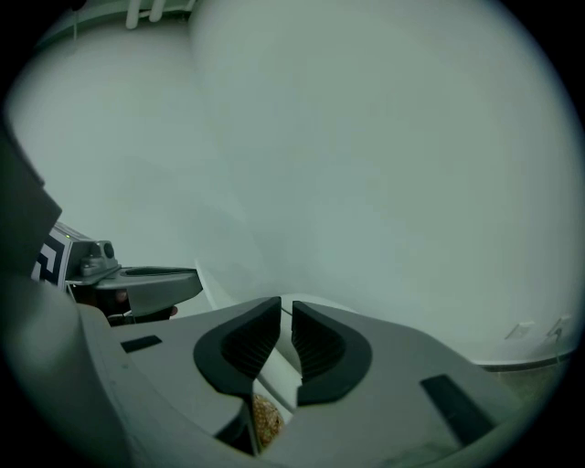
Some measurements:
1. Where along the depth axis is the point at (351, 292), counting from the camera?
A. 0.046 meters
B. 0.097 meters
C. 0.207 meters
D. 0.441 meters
D. 0.441 meters
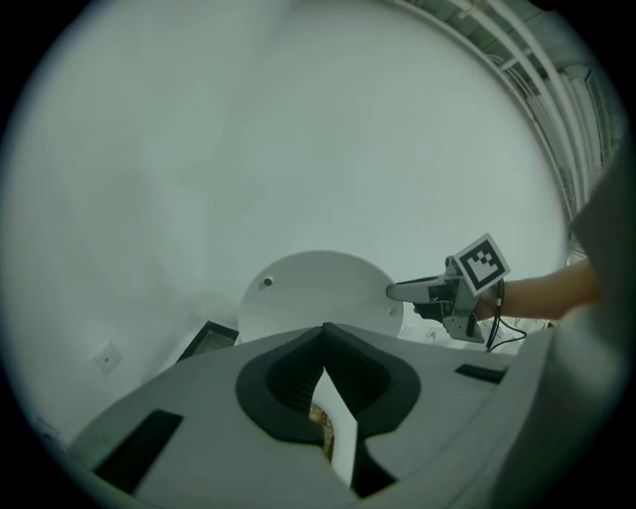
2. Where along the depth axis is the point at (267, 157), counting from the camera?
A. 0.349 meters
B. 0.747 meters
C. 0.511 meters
C. 0.511 meters
